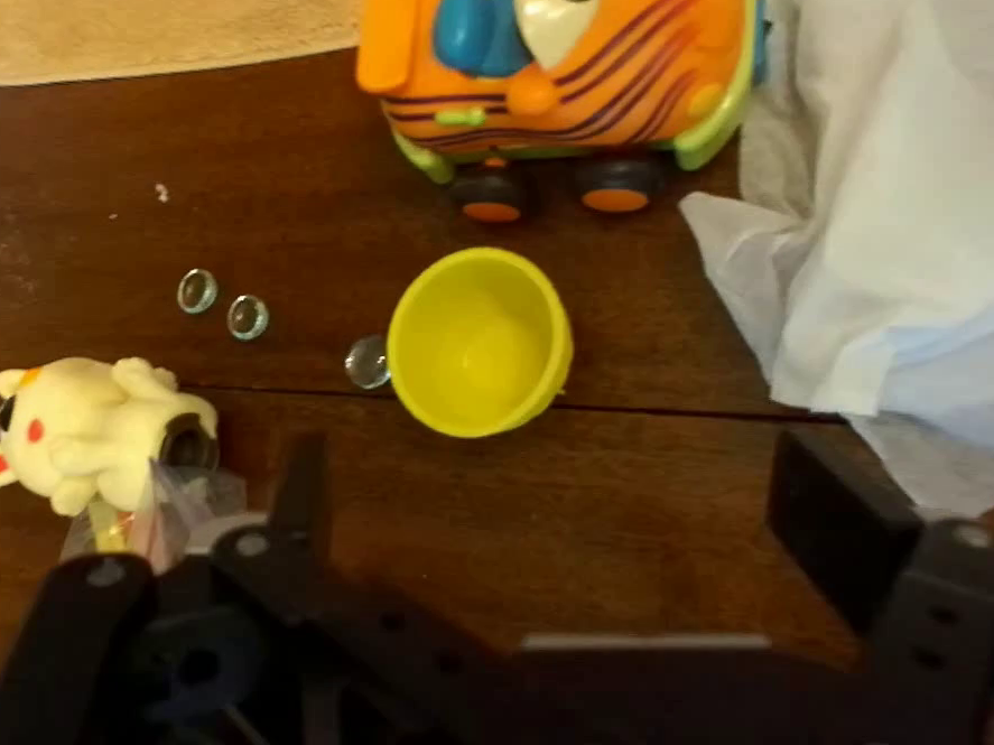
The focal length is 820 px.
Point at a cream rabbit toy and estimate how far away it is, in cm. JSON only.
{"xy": [94, 418], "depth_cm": 31.3}
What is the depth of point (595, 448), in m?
0.267
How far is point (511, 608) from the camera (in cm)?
27.1
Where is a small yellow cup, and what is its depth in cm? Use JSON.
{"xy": [477, 340], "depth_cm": 29.1}
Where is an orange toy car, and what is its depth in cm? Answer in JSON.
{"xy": [557, 46], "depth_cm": 23.5}
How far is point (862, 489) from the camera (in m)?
0.130
